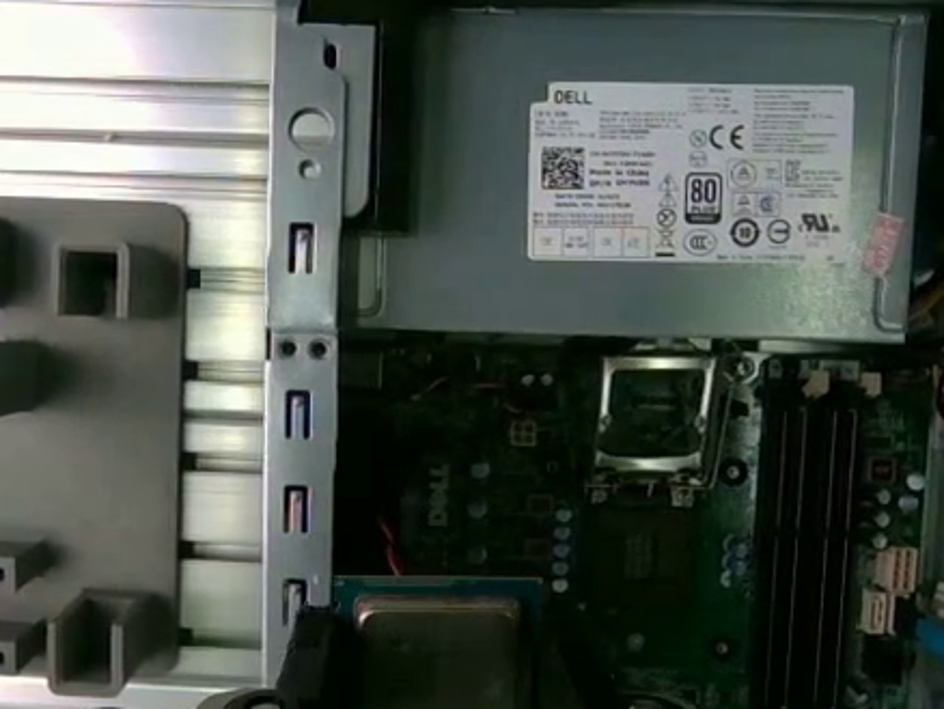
[INFO] width (the power supply): 79 millimetres.
[INFO] the power supply real-world length: 121 millimetres.
[INFO] the socket distance from lens: 350 millimetres.
[INFO] foreground pick, the power supply vs the cpu: The cpu.
